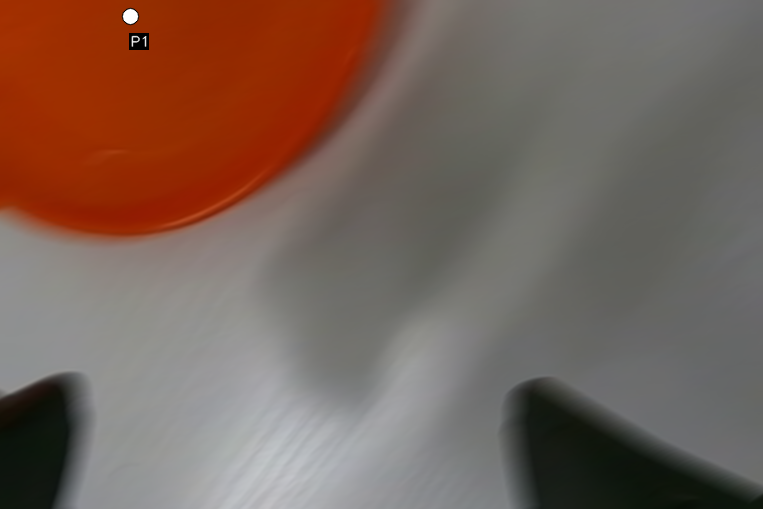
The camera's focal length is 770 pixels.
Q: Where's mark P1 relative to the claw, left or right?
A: Left.
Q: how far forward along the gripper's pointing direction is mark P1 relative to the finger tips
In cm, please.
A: ~10.6 centimeters.
